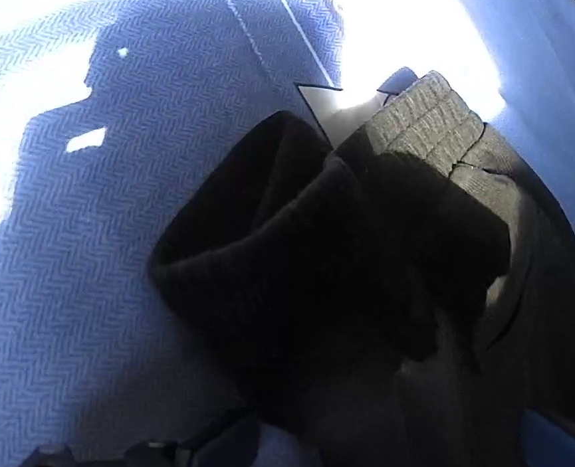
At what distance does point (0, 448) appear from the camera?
10.2 cm

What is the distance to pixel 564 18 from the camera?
1.697 ft

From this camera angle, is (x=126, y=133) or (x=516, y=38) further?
(x=516, y=38)

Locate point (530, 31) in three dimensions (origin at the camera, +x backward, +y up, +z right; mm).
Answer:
(-414, 209, 225)

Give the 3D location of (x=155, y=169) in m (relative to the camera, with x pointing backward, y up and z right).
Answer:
(-0.153, 0.021, -0.043)

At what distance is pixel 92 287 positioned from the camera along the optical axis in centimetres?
13.1

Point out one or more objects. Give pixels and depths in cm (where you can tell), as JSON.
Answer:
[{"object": "blue bed cover", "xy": [19, 242], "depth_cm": 12.1}, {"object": "grey ribbed waistband", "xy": [431, 122]}]

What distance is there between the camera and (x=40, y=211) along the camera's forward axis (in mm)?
127

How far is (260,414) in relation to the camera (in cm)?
14.1

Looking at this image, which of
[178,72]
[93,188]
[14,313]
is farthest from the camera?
[178,72]

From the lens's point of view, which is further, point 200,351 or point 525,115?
point 525,115

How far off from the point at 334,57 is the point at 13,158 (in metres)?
0.150

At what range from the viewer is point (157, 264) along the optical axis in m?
0.136

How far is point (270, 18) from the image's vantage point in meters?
0.203

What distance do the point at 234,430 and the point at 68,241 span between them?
0.227 ft

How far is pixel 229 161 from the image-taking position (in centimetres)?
15.9

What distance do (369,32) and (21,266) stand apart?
202 mm
